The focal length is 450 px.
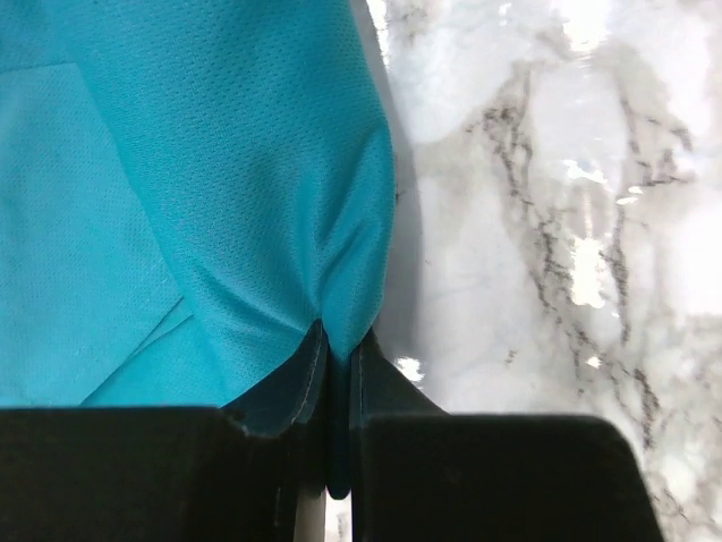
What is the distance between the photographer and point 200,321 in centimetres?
15.1

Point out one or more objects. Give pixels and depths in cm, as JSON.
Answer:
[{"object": "bench", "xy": [543, 226], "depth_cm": 13.8}, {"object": "t-shirt", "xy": [203, 169], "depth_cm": 13.4}]

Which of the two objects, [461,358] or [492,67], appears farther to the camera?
[461,358]

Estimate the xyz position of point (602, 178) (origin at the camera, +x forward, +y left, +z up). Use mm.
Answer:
(131, -72, 28)

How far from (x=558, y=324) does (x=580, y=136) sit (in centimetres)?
5.9

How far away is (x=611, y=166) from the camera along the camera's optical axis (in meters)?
0.130

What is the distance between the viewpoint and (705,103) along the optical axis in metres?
0.121

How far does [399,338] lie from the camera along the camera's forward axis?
0.158 metres

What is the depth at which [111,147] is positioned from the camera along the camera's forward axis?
15.4 cm

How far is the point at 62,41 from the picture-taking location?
0.147 m

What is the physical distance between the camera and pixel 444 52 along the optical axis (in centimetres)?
13.1

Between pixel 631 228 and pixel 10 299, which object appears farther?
pixel 10 299

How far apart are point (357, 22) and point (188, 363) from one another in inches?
5.00

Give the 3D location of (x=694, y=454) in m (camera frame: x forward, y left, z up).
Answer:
(0.148, -0.114, -0.062)

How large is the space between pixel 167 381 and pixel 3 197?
90 mm

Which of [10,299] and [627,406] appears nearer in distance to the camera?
[627,406]

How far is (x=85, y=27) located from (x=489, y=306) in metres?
0.150

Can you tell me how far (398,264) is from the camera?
0.151m
